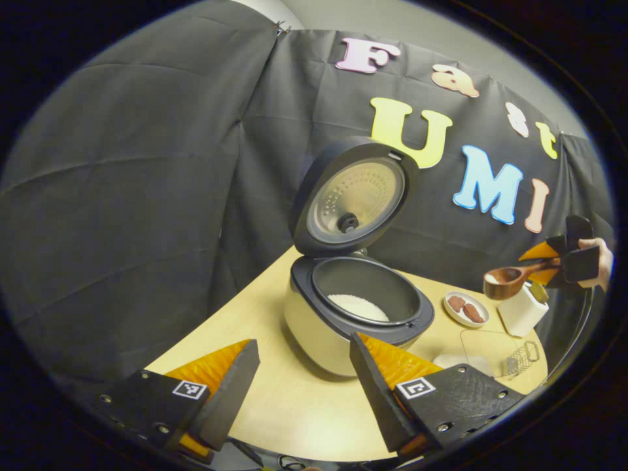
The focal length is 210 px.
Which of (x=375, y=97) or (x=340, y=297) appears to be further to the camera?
(x=375, y=97)

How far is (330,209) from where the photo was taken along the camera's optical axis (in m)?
0.374

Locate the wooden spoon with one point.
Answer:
[509,278]

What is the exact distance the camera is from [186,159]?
588 mm

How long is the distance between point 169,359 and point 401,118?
108.0cm

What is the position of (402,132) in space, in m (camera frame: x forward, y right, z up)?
(0.692, 0.359, 0.471)

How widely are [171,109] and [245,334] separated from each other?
2.529ft

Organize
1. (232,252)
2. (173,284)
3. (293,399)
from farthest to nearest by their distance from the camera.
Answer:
1. (232,252)
2. (173,284)
3. (293,399)

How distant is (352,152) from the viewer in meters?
0.269

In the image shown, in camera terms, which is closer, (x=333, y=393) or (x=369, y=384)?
(x=369, y=384)

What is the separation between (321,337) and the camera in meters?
0.274

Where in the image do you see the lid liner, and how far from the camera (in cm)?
(355, 200), 38.9 cm

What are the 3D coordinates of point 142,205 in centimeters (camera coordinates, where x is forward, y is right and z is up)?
(48.4, -53.3, 11.3)

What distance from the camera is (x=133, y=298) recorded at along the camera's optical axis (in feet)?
1.601

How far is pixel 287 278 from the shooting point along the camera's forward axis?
0.607m

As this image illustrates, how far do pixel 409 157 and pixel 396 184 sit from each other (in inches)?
3.05

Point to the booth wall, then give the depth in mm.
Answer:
[145, 163], 448 mm

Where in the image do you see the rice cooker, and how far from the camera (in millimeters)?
(335, 328), 254 millimeters

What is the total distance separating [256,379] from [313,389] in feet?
0.322

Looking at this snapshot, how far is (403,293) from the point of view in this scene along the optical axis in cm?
39.6

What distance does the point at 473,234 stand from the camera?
74.8cm
